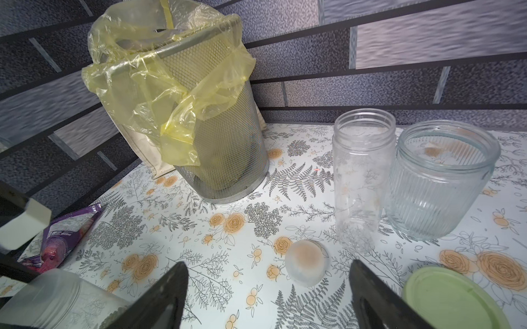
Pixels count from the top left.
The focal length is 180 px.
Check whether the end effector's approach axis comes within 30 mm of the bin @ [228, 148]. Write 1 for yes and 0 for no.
0
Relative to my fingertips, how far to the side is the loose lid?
Right 57 mm.
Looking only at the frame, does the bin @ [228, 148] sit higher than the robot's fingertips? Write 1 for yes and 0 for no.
1.
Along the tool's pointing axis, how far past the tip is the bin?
235 mm.
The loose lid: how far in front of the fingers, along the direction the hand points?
116 mm.
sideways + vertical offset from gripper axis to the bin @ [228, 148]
Left 68 mm, down 29 mm.
